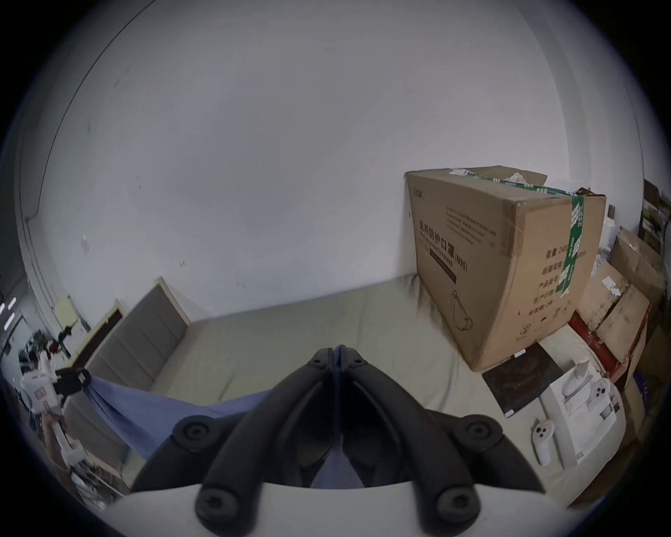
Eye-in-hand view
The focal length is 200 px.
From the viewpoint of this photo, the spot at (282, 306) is 1026 mm away.
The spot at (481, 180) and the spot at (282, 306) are 1015 mm apart.
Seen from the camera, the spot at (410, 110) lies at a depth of 620 mm.
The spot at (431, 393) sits 451 mm from the camera.
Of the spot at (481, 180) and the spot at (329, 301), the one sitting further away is the spot at (329, 301).
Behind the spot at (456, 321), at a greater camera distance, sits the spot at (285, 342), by 216 mm.
